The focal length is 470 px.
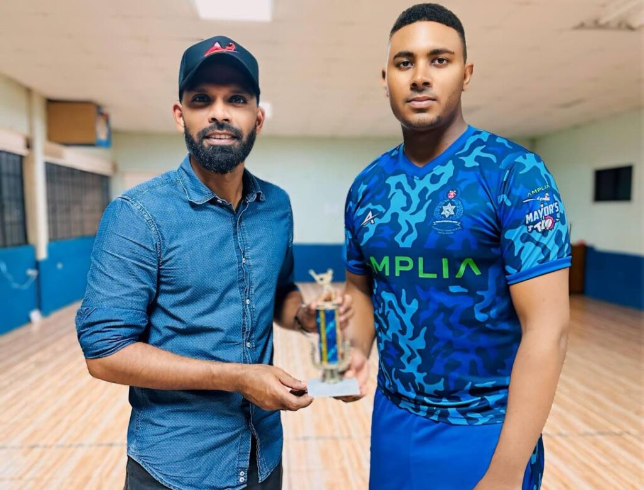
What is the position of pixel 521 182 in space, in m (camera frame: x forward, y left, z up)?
(0.97, -0.41, 0.13)

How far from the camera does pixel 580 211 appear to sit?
8.48 metres

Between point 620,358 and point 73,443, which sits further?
point 620,358

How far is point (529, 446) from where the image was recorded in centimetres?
96

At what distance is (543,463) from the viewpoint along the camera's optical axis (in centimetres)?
111

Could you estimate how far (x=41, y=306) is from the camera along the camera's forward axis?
6266 mm

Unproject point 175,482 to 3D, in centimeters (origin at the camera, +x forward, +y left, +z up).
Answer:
(111, 34, -56)

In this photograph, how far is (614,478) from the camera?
2.59 meters

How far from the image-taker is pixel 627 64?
4.90 metres

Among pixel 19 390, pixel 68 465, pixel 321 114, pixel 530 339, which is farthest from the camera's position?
pixel 321 114

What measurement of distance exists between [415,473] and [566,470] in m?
2.05

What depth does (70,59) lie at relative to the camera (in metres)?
4.71

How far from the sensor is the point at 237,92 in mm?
1188

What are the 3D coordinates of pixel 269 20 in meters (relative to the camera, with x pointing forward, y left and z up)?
(3.76, 0.42, 1.79)

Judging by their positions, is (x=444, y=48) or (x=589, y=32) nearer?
(x=444, y=48)

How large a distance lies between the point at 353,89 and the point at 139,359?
526 cm

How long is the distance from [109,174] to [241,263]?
8.57m

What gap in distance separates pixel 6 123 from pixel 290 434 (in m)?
4.99

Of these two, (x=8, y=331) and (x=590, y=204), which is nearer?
(x=8, y=331)

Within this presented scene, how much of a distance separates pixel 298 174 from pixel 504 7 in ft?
20.5

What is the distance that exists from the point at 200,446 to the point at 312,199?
8555mm

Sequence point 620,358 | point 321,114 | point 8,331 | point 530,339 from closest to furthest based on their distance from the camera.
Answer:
point 530,339
point 620,358
point 8,331
point 321,114

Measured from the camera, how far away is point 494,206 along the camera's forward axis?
1.01 m
